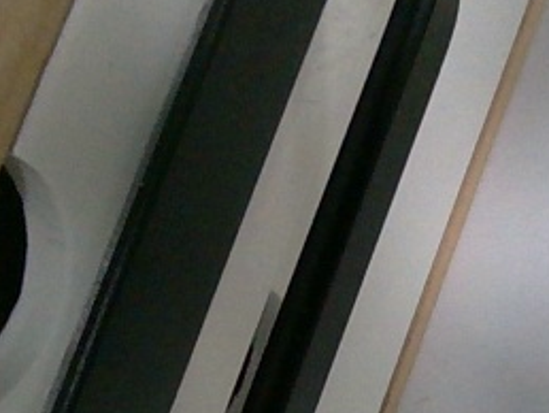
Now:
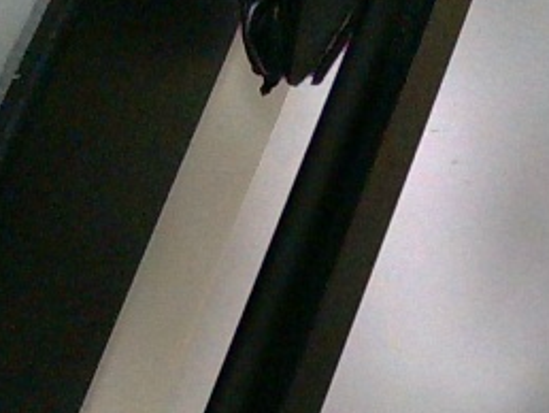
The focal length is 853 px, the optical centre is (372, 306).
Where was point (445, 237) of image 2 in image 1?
out of view
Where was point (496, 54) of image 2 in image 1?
out of view
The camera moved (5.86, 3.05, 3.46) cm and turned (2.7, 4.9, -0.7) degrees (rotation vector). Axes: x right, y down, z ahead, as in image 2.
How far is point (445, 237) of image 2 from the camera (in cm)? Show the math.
In image 1: out of view, so can't triangulate
Depth by eye ≈ 25.9 cm
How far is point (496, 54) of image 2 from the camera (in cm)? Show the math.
In image 1: out of view, so can't triangulate
Depth by eye ≈ 26.9 cm
